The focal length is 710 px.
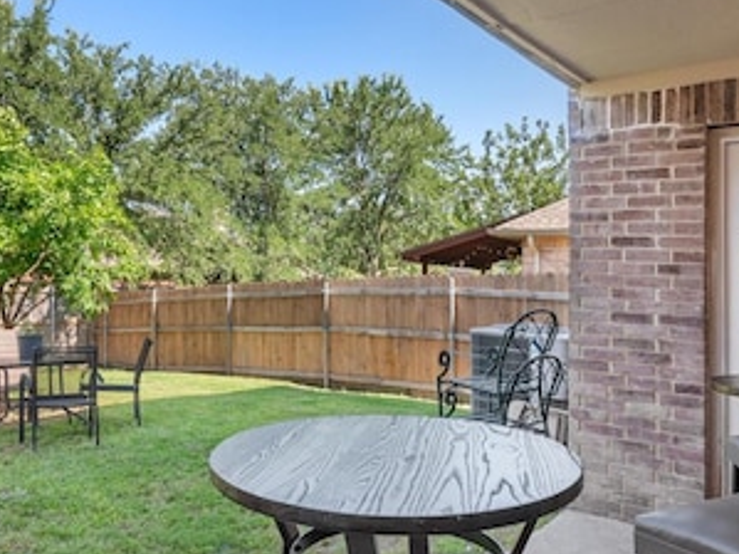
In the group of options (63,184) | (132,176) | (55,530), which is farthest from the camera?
(132,176)

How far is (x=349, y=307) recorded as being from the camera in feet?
30.8

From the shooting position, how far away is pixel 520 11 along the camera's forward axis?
116 inches

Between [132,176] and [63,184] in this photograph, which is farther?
[132,176]

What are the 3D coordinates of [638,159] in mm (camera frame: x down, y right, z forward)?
(-641, 1467, 3832)

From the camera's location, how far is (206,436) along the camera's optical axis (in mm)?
5973

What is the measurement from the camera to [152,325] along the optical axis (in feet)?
38.0

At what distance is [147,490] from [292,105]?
1567 centimetres

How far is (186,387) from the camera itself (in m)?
9.12

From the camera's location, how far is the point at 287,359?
996 cm

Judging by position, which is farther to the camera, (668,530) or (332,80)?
(332,80)

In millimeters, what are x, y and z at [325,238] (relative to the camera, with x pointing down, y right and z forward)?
(-1040, -1177, 19065)

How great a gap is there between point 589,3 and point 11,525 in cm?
384

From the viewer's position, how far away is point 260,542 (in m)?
3.58

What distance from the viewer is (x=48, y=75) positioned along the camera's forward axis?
1356 centimetres

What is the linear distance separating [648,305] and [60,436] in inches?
192

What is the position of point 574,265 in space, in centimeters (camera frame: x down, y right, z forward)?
(-7, 118, 408)

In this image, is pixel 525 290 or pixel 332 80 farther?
pixel 332 80

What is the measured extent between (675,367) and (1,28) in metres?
13.7

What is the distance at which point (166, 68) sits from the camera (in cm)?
1486

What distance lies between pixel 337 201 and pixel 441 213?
302cm

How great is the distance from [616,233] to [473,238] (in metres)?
4.97

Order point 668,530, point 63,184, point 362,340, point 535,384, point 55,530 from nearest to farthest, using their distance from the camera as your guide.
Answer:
point 668,530
point 55,530
point 535,384
point 63,184
point 362,340
